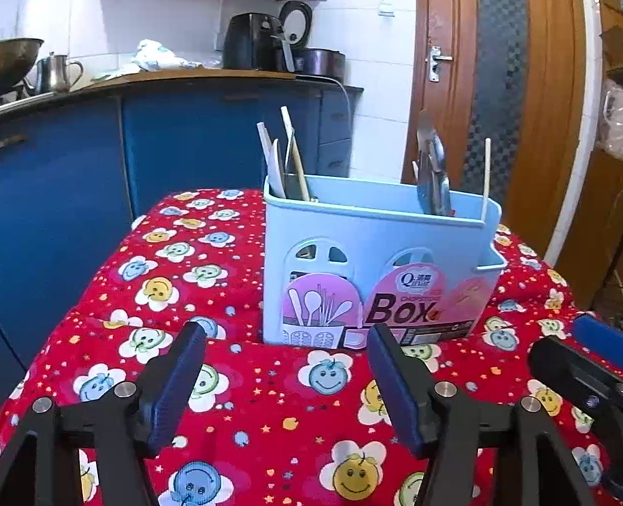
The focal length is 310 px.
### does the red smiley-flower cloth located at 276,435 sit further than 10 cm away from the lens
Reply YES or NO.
YES

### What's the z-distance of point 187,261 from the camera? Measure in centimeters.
30.0

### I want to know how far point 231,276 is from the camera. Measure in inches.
11.2

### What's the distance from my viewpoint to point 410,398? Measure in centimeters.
7.3

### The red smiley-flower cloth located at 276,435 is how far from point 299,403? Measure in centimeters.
2.7

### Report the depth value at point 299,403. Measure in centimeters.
17.7

